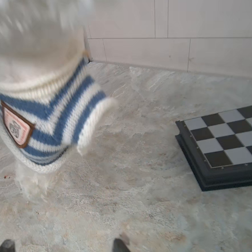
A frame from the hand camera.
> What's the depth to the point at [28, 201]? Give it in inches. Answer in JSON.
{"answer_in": 14.6}
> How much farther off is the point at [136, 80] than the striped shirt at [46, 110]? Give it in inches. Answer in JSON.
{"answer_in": 20.9}
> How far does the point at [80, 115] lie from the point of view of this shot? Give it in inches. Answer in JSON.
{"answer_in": 4.6}
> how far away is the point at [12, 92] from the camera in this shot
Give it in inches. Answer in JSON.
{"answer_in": 4.1}
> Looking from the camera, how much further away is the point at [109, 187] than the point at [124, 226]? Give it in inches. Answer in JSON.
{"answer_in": 2.1}
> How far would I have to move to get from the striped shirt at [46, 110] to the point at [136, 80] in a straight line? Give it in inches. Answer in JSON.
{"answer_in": 21.6}
